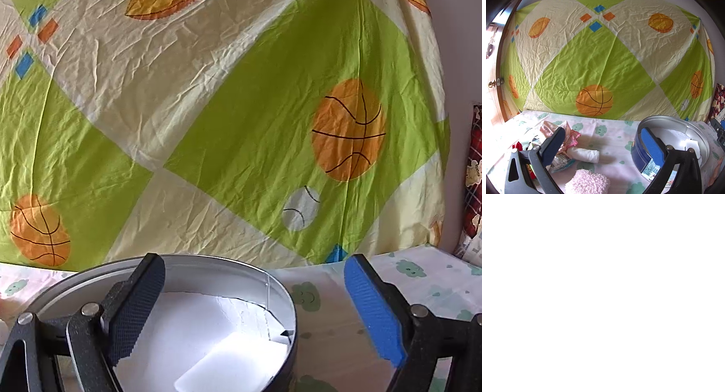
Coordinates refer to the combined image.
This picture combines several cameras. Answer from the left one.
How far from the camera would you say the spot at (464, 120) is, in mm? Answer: 388mm
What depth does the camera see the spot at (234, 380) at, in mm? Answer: 157mm
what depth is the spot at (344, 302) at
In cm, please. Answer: 29.3cm
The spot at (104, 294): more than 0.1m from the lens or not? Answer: Yes
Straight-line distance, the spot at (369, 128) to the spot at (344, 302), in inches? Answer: 10.6in
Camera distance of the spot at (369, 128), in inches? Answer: 14.5in
